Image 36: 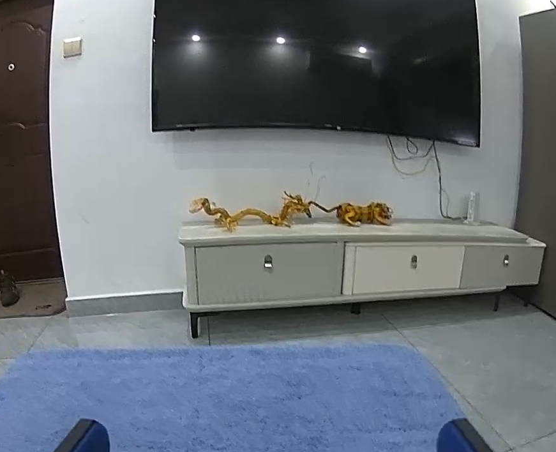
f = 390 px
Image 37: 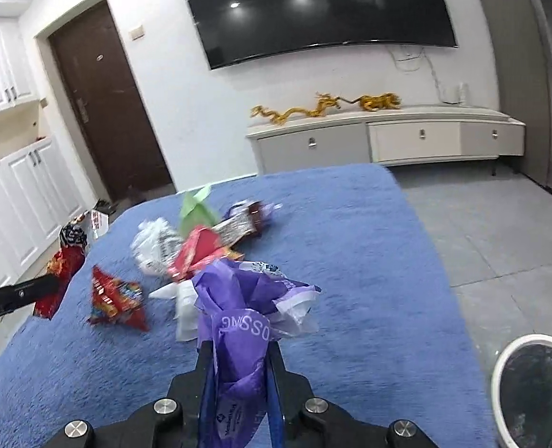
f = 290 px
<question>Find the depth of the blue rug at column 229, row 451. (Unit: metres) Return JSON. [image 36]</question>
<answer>{"value_m": 0.32}</answer>
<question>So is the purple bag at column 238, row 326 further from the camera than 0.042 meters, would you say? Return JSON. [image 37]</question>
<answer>{"value": true}</answer>
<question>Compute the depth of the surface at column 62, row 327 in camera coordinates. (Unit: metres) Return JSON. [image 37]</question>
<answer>{"value_m": 0.29}</answer>
